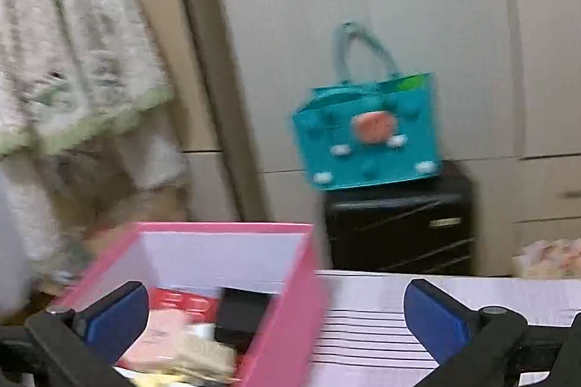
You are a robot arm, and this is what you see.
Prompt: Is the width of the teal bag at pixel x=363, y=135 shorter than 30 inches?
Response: Yep.

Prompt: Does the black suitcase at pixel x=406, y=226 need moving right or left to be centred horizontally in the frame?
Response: Left.

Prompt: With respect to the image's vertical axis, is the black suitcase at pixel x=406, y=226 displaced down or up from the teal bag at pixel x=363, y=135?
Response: Down.

